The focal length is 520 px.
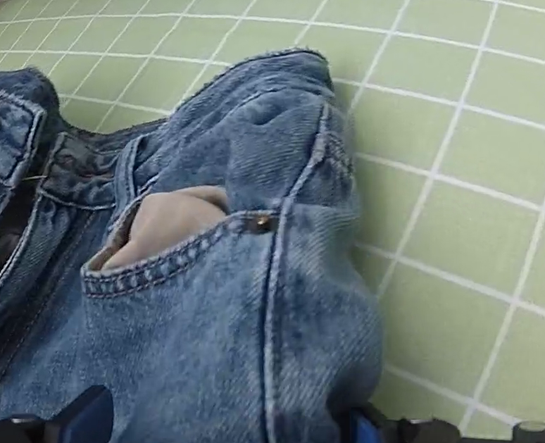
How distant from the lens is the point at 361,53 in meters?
0.25

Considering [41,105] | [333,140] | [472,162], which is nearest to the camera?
[333,140]

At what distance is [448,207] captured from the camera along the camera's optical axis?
19.4 centimetres

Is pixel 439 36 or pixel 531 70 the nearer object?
pixel 531 70

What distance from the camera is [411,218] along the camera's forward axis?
197 mm

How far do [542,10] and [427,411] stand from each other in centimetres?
20.2

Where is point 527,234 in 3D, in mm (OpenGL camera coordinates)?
(94, -3, -177)

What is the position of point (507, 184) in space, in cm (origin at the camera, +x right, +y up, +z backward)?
(9.1, 1.5, -18.9)

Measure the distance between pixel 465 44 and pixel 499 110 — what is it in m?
0.04

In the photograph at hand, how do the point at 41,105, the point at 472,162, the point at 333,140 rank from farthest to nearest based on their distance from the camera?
the point at 41,105 → the point at 472,162 → the point at 333,140

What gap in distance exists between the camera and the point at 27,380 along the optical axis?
0.19 m

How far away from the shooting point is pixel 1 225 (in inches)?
8.63

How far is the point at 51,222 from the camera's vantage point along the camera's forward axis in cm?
22.7

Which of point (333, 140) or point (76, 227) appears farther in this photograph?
point (76, 227)

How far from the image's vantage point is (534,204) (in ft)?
0.59

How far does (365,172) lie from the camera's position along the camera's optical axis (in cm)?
21.4

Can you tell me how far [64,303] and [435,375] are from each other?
15.5cm

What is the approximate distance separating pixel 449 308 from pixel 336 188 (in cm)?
6.2

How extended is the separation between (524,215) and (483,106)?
0.06 meters

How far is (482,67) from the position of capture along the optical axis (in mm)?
220

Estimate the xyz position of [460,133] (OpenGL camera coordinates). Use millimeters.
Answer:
(78, 37, -208)

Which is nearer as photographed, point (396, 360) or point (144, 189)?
point (396, 360)

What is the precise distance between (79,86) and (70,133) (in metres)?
0.08
